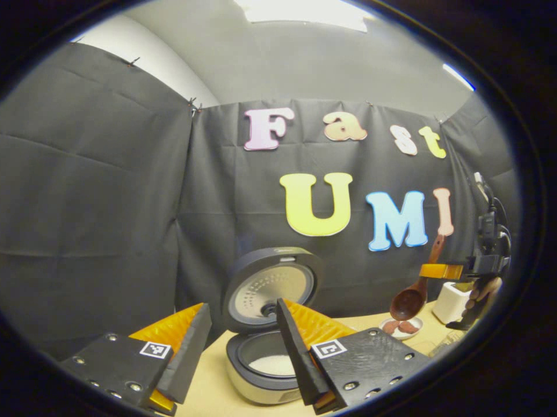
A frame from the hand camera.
### Need to know the nearer one: the spot at (324, 245) or the open grey rice cooker at (266, 324).
the open grey rice cooker at (266, 324)

### If I'm looking through this camera, how far away is the spot at (163, 92)?
743 mm

### Please tell me whether the spot at (345, 231) or the spot at (244, 298) is farther from the camera.
the spot at (345, 231)

### Judge whether the spot at (164, 286) lies more than 1500 mm away from the camera. Write 1 for yes and 0 for no.
0

### For the log: distance between the open grey rice cooker at (266, 324) and the spot at (164, 286)?
624 mm

### What's the camera depth reading for the spot at (394, 162)?
883 mm

### What's the distance from my viewpoint to the spot at (327, 195)?
864 mm

